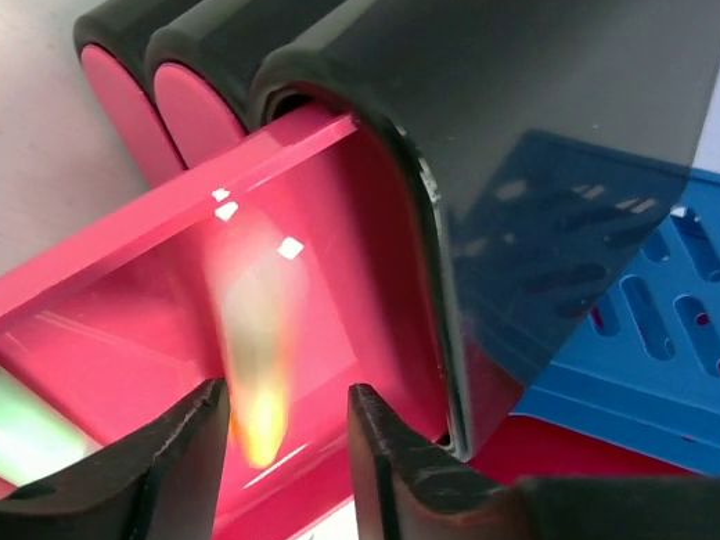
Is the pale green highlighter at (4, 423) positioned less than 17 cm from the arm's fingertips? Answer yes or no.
Yes
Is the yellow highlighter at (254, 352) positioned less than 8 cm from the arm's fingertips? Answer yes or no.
Yes
